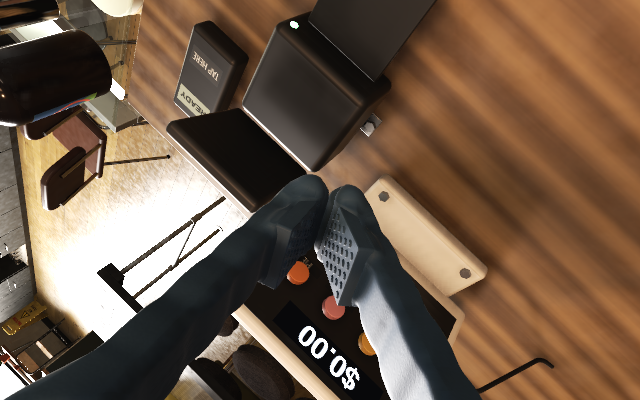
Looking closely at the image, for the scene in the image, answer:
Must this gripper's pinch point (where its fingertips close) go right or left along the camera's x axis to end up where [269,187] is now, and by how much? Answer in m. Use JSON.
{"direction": "left", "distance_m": 0.052}

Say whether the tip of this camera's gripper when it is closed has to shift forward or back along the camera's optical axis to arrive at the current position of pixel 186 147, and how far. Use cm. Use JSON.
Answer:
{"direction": "forward", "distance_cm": 22.4}

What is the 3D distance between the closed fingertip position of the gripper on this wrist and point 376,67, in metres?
0.303

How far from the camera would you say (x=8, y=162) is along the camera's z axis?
400.9 cm

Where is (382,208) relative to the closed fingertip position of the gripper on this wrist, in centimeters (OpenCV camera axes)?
(8.1, 0.6, 37.3)

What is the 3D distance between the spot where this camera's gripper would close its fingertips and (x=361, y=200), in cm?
2.3

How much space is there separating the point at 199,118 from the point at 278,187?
0.353 feet

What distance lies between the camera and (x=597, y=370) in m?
0.526

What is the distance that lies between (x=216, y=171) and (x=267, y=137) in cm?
12.0

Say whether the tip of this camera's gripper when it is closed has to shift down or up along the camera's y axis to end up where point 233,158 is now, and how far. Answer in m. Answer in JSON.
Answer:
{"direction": "up", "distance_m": 0.047}

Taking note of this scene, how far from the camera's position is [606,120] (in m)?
0.382

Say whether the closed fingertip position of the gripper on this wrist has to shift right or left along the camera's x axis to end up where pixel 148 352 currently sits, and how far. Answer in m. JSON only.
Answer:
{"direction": "left", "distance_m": 0.035}

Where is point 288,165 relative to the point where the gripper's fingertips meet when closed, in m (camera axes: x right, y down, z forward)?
(-0.037, -0.045, 0.308)

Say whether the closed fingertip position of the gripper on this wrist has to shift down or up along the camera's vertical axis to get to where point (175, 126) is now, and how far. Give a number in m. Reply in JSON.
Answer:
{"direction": "up", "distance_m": 0.075}

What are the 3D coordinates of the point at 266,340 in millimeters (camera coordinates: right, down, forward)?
(-54, 143, 428)

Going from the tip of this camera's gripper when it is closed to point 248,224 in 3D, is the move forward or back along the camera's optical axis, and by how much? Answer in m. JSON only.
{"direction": "back", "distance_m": 0.043}

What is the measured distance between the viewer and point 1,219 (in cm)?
458.7

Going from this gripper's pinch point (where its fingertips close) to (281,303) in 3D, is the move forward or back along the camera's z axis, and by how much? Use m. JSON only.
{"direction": "forward", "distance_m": 0.276}

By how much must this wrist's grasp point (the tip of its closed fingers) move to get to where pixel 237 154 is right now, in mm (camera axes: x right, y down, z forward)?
(-85, -52, 254)

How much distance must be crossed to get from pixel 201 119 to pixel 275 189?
0.105 meters
